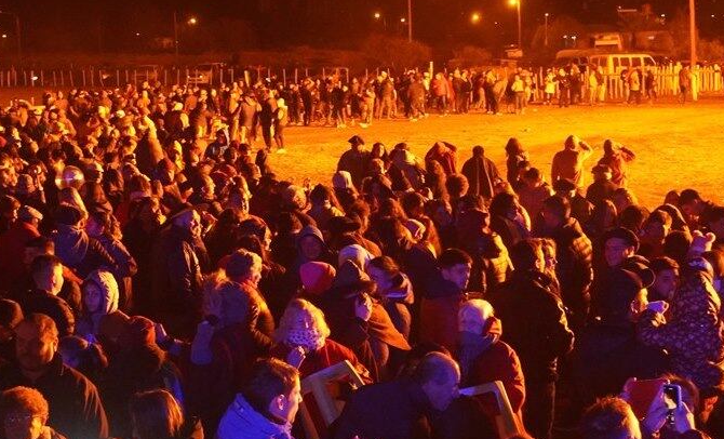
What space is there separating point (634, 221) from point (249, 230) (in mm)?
2910

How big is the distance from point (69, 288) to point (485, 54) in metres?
65.2

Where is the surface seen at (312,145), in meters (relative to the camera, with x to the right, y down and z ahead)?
(-1.05, -1.58, 25.93)

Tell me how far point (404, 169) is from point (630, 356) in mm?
6766

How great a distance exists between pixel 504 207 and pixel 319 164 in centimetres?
1312

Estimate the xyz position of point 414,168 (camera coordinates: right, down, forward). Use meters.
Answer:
(0.53, -0.52, 12.43)

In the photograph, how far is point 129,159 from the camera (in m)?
13.4

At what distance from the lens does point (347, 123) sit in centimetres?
3158

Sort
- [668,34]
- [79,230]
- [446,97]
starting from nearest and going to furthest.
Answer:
1. [79,230]
2. [446,97]
3. [668,34]

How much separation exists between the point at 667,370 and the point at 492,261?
212 cm

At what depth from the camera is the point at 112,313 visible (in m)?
5.75

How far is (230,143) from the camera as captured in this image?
1736 centimetres

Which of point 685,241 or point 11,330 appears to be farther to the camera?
point 685,241

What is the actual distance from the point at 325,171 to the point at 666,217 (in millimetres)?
12687

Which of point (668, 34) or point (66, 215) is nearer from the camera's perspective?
point (66, 215)

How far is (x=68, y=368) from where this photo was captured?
487cm

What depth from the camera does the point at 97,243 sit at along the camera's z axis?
26.6 ft

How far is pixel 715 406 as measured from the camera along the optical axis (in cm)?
561

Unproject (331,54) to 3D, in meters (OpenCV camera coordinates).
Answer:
(-1.73, -9.26, 68.16)

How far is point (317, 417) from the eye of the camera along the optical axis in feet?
16.3

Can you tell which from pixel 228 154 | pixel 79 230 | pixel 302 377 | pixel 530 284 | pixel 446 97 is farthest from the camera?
pixel 446 97

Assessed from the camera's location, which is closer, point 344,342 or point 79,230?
point 344,342

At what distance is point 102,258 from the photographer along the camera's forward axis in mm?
7997
